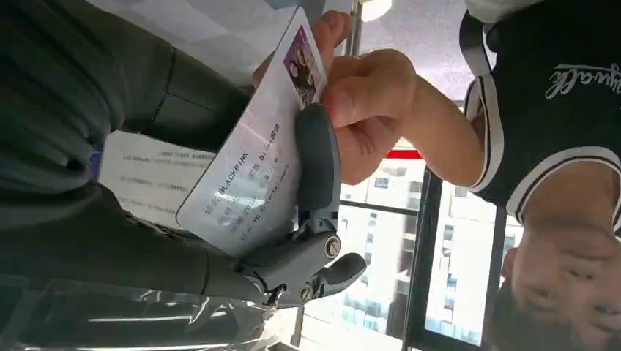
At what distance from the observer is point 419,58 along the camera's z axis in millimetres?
2236

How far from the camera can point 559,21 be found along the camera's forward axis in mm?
617

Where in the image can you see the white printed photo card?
[253, 157]
